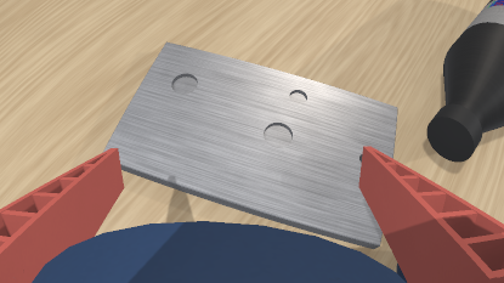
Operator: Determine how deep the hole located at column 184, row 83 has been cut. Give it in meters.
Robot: 0.003 metres
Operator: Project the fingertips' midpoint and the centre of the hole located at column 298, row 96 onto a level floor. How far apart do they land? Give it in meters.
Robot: 0.075 metres
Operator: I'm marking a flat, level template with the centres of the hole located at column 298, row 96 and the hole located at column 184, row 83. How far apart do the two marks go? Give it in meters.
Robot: 0.069 metres
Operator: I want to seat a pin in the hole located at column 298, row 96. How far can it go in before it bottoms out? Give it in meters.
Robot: 0.003 metres
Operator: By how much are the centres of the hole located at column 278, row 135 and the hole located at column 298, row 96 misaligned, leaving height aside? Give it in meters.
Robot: 0.030 metres
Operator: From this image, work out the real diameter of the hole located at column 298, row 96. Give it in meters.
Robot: 0.011 metres
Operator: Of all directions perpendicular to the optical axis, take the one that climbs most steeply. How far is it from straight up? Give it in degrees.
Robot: 62 deg
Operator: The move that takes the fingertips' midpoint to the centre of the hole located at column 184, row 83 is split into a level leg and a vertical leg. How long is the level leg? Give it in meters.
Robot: 0.081 metres
